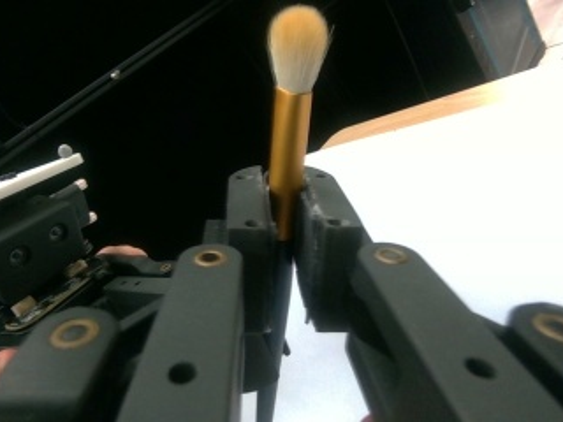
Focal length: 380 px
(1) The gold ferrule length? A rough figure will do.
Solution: ~4cm.
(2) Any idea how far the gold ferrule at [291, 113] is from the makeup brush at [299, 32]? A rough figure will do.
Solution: ~2cm.
